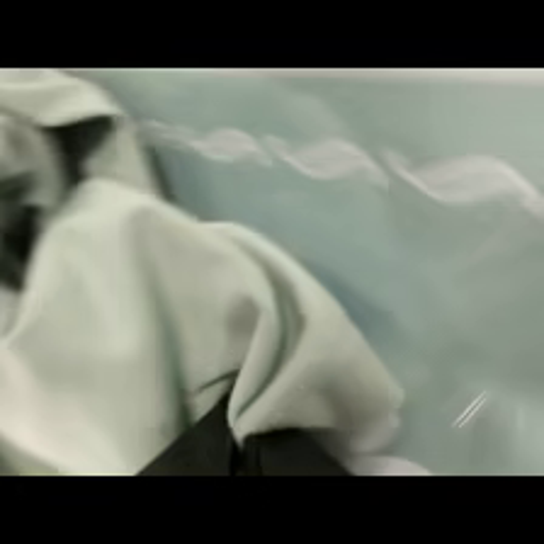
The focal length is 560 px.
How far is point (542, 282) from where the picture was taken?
0.120 metres

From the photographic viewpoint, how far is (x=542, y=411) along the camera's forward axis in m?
0.133
